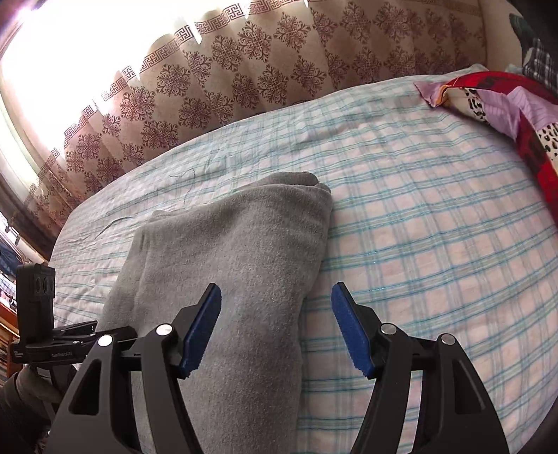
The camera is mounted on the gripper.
how far away is the surface at x=417, y=196 from the camera in this shot
Answer in millimeters. Leave out the unit.
189
Please report the distance between the lens and the surface at x=211, y=233. Answer in millimeters. Leave out the unit.
187
how much deeper in the frame is the surface at x=322, y=193 than the surface at x=192, y=295
Answer in millimeters. Leave out the unit.
27
Between the surface at x=290, y=293 and the surface at x=154, y=276, which is nearer the lens?
surface at x=290, y=293
Estimate the camera's range to the surface at x=181, y=323. Answer in millimeters. Leave out the unit.
78
how far between the surface at x=154, y=276 and the surface at x=290, y=293
Answer in millimeters. Leave out the unit.
144
I'd like to know the distance between the surface at x=322, y=193 and the surface at x=181, y=323. Answer in millimeters. Leave out the unit.
157
